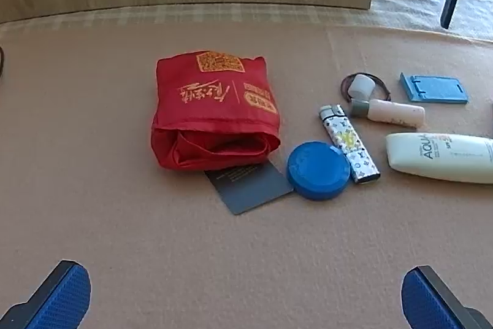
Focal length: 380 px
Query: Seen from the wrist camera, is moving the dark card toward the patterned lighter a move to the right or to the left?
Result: Right.
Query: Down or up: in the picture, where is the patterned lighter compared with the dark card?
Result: Up.
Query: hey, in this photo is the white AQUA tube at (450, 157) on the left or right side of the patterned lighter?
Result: Right.
